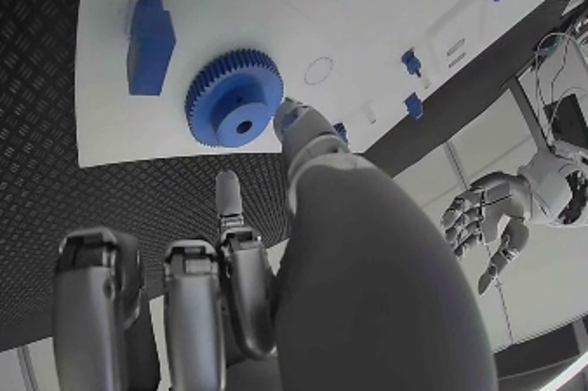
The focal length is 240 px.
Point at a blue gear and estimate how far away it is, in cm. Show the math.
Location: (235, 96)
Edges: (207, 145), (258, 50)
Size in pixels = √((258 - 207)² + (145 - 50)²) = 108 px
True size ≈ 5.6 cm
Depth = focal length × true size / size in pixels = 240 × 5.6 / 108 = 12.4 cm
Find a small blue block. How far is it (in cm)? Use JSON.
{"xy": [148, 40], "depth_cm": 5.9}
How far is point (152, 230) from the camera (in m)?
0.250
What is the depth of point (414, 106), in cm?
27.8
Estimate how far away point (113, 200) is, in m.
0.167
